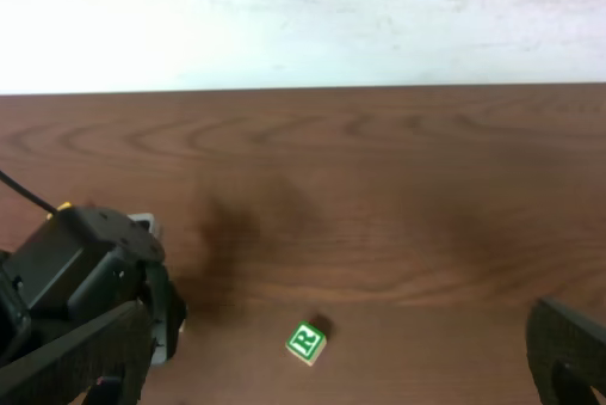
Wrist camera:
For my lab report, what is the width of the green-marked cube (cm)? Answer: Roughly 3.2 centimeters.
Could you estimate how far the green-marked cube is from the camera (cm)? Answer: About 38.8 centimeters from the camera.
